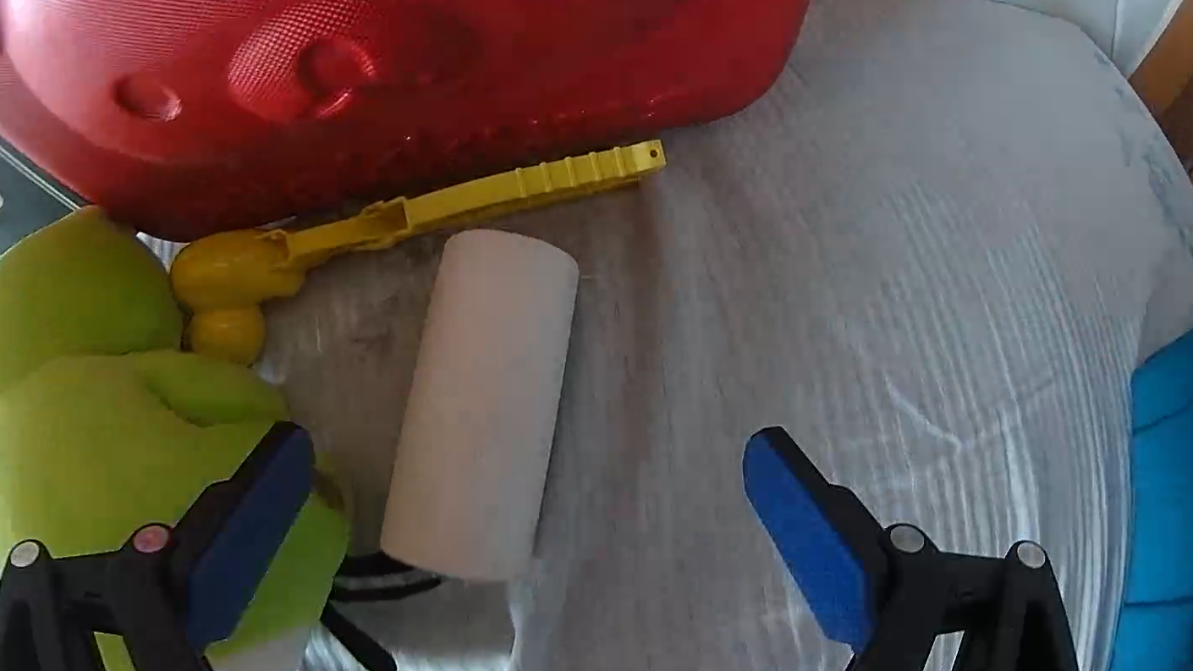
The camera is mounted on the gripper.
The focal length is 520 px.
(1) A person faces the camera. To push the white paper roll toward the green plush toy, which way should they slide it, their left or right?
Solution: right
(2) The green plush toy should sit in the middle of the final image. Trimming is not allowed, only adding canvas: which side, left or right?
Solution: left
